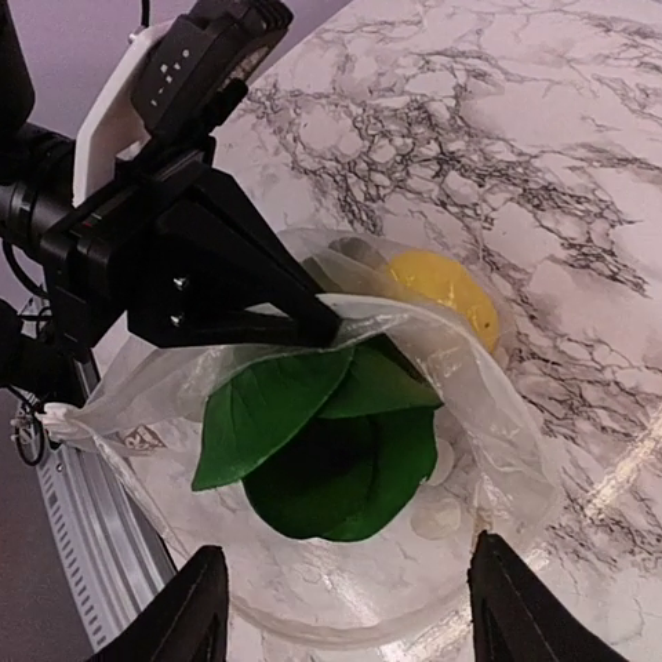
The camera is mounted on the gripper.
Is the pointing axis of your fingers within 3.9 cm of the yellow fruit at (435, 276)? True or false?
Answer: false
What's the approach-axis offset to the yellow fruit at (435, 276) from the fingertips? I need it in centimetres. Just the number.
Answer: 17.6
What's the left-right and up-down distance between where the gripper is pointing and the bag at (320, 593)? I need it in centimetres. Just the number. Use signs: + is right and down.
Answer: (-1.3, +18.9)
Report the distance the bag at (320, 593) lies ahead of the fingertips along the gripper's heading. I need it in centimetres. Just the number.
Answer: 11.1
